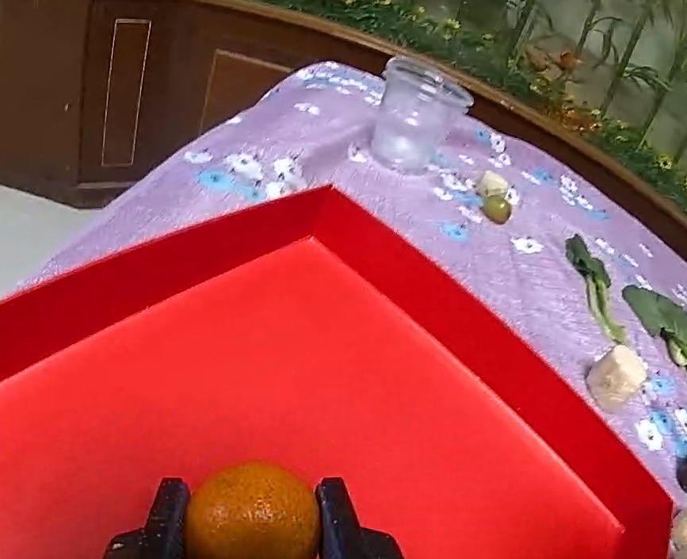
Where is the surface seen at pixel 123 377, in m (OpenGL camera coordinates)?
(-0.074, -0.032, -0.150)

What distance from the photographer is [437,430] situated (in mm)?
193

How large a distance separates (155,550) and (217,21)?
1377 millimetres

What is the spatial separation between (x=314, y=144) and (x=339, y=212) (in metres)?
0.145

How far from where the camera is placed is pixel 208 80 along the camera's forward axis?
4.225ft

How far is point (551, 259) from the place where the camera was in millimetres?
385

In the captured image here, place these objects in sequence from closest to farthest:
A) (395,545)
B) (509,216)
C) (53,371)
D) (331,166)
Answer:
(395,545) → (53,371) → (331,166) → (509,216)

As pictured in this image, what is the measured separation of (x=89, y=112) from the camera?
123.5 cm

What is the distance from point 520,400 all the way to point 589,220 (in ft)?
1.431

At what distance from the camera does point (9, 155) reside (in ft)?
4.275

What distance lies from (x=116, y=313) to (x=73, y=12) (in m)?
1.301

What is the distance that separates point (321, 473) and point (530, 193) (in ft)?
1.514

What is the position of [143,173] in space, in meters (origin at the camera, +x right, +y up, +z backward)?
(-0.632, 0.365, -1.469)

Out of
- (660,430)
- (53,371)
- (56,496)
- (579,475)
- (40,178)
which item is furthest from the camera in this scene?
(40,178)

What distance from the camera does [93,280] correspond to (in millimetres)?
144

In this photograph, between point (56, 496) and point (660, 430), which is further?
point (660, 430)

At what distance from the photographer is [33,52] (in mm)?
1103

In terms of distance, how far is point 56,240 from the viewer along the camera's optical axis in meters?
1.265

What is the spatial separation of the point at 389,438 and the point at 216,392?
0.223 feet

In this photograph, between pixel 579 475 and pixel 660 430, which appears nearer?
pixel 579 475

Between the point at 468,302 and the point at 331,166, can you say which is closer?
the point at 468,302

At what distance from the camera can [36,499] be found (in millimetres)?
106

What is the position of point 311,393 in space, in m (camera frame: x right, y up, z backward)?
(-0.012, -0.043, -0.180)
